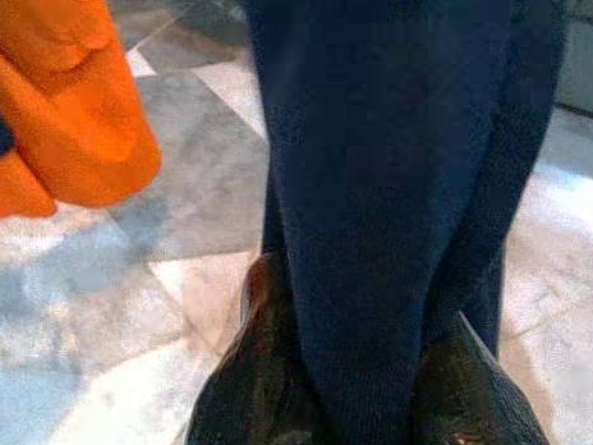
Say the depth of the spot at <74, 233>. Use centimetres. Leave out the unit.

86.9

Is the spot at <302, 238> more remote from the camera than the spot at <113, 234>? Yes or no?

No.

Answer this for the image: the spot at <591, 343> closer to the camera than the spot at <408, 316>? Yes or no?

No.

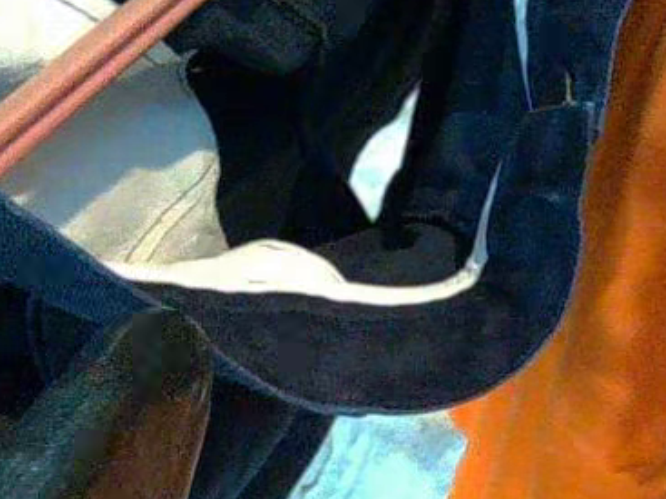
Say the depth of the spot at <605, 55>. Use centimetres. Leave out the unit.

20.2

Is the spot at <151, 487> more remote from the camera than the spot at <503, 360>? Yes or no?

No.

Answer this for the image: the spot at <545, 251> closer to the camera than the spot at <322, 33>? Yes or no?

Yes.

